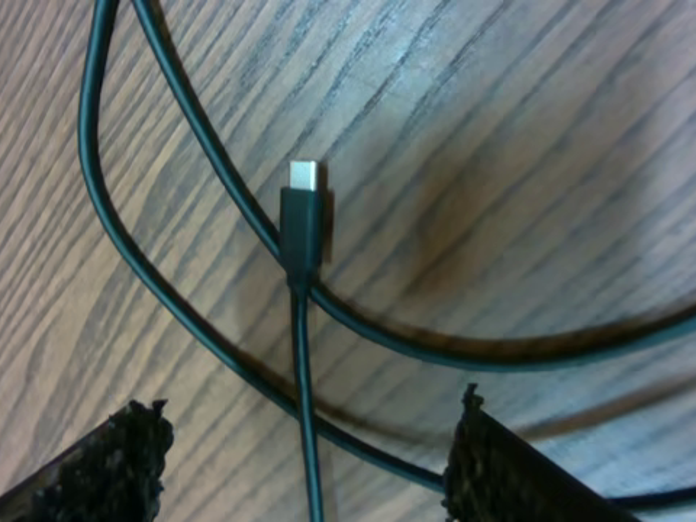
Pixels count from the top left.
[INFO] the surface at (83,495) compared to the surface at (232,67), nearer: the surface at (83,495)
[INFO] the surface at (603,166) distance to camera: 11.5cm
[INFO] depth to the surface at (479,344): 13.1cm
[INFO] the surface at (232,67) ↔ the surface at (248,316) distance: 7.1cm
